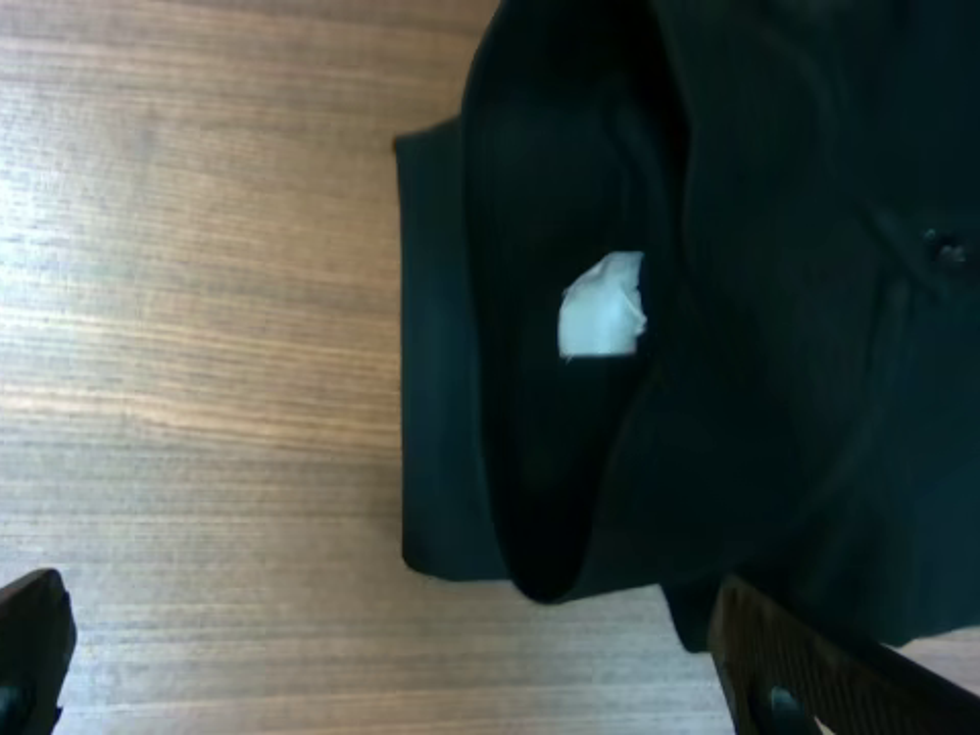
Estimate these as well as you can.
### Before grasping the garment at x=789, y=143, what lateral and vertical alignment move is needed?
Right by 13.8 cm and up by 4.2 cm.

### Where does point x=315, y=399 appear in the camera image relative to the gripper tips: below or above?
Above.

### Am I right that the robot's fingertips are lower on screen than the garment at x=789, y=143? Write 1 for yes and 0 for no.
1.

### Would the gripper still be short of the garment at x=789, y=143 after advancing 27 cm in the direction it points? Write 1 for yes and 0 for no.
0

